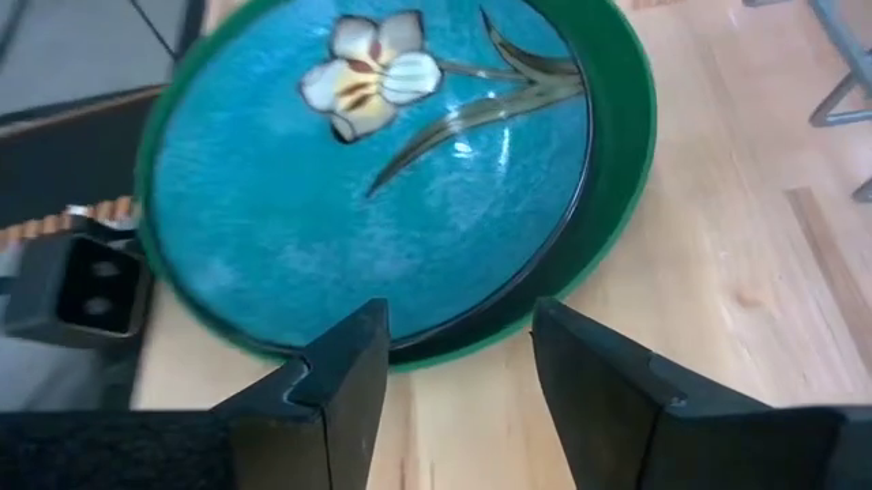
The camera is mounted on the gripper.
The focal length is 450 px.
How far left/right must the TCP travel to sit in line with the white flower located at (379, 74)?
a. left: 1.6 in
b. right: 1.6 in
a
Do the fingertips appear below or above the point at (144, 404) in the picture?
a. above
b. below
a
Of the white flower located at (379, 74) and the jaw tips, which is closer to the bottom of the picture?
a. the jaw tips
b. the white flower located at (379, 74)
a
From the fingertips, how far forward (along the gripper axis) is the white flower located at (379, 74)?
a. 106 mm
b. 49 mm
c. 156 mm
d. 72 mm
c
